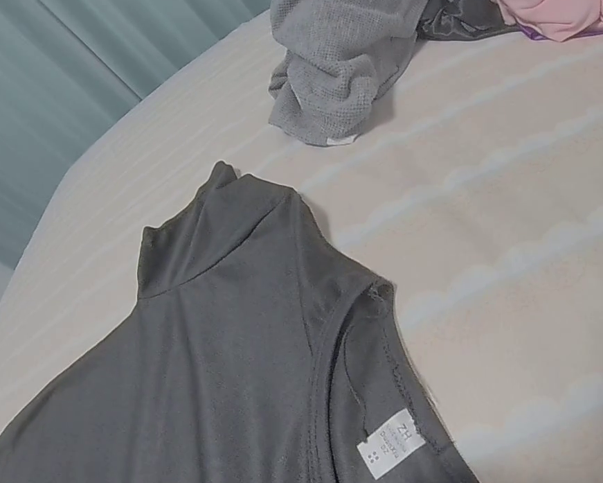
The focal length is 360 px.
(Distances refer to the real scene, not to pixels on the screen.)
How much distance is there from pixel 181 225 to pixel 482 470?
13.60 inches

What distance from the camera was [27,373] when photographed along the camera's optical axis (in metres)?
0.46

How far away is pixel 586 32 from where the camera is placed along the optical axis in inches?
10.08

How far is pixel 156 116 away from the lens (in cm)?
85.9

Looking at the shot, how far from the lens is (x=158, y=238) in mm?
374

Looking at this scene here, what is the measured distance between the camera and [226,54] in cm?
87.3

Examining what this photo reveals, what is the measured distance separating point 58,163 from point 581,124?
2098mm

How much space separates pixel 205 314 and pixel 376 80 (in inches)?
9.78

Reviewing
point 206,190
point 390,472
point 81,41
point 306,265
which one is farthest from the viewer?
point 81,41

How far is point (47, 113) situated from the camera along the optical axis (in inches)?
59.22

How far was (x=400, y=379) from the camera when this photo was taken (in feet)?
0.53

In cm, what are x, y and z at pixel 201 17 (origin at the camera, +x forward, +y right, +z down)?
(131.7, -38.7, -87.9)

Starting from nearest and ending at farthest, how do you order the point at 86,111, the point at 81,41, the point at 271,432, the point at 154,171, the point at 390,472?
the point at 390,472 < the point at 271,432 < the point at 154,171 < the point at 81,41 < the point at 86,111

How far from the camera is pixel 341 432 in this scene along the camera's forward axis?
6.25 inches

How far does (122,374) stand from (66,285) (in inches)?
12.86

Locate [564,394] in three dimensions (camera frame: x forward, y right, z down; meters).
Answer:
(0.121, 0.113, 0.061)

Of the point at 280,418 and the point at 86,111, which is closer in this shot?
the point at 280,418

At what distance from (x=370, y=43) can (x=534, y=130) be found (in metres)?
0.18

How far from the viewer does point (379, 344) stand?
0.591ft

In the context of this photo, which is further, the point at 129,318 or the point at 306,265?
the point at 129,318

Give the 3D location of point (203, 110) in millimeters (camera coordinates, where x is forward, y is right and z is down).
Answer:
(635, -174, -236)

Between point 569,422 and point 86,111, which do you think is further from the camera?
point 86,111

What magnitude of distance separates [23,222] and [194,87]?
1.86 meters
